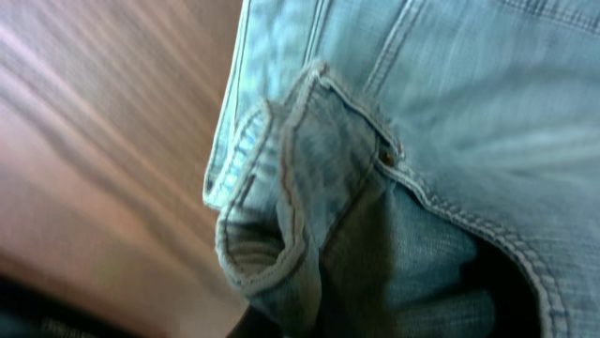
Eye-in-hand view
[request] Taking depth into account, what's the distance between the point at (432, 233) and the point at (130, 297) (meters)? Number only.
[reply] 0.248
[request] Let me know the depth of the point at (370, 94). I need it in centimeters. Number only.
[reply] 21.3
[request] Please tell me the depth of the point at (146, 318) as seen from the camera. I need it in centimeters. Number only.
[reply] 26.7
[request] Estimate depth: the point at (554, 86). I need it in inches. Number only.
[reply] 8.6
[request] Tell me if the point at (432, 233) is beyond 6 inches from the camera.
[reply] Yes
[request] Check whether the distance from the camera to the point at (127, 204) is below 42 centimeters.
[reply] Yes
